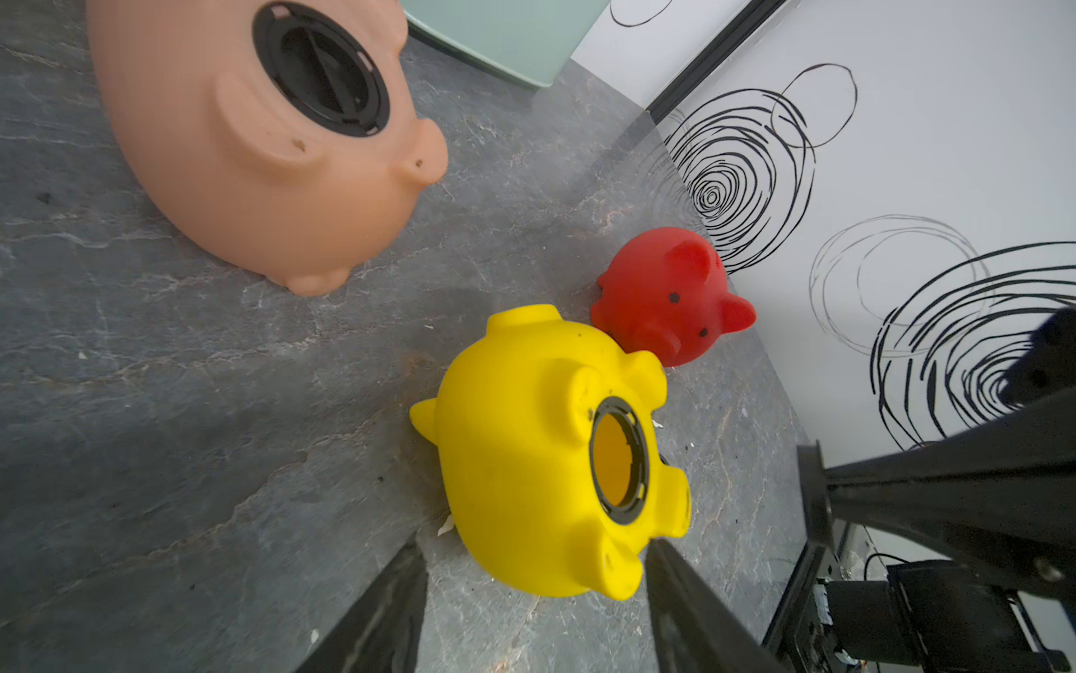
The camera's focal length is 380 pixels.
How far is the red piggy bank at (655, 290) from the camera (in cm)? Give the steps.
True size: about 10.6 cm
Edges: (625, 245), (699, 356)
Apparent size = sqrt((699 - 625)^2 + (356 - 245)^2) = 133 px
Depth = focal length * true size / apparent size = 380 * 10.6 / 133 = 30.3 cm
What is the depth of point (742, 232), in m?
0.707
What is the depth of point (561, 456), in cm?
13.4
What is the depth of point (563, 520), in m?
0.130
